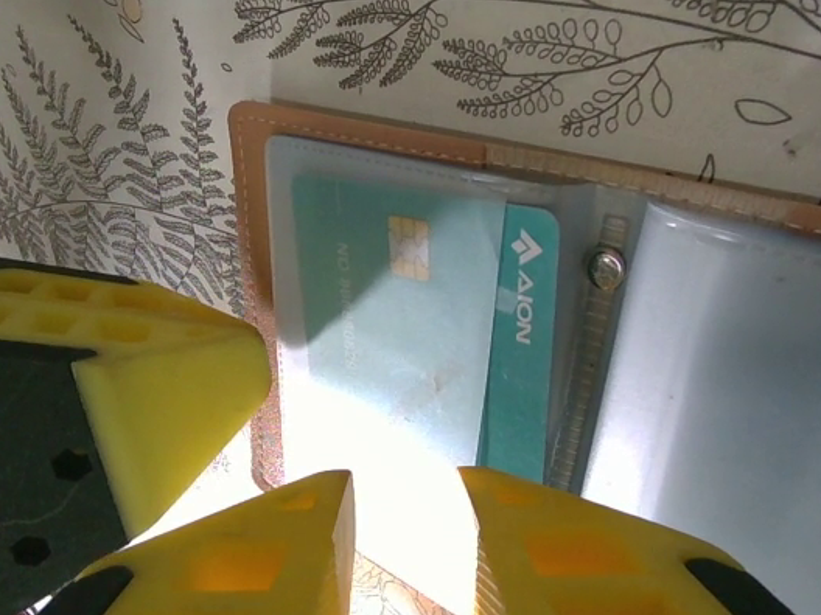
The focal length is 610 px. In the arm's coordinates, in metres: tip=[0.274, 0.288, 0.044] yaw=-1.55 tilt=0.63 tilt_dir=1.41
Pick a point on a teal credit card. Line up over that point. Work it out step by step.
Teal credit card: at (520, 379)
Going straight down, the gripper lands at: (483, 421)
Offset right in the picture ~ 0.006 m
Offset up in the picture ~ 0.011 m
Picture right, in the arm's axes = (cos(yaw), sin(yaw)) = (cos(-1.55), sin(-1.55)) = (0.021, -1.000)
Picture up, in the arm's axes = (-sin(yaw), cos(yaw)) = (1.000, 0.021)
Move = offset right * picture right + offset up * picture up = 0.006 * (0.021, -1.000) + 0.011 * (1.000, 0.021) = (0.011, -0.006) m
New position = tip + move = (0.274, 0.288) + (0.011, -0.006) = (0.285, 0.282) m
Distance to move = sqrt(0.011**2 + (-0.006)**2) = 0.013 m
Lined up before the move (within 0.02 m)? 0.013 < 0.02, so yes
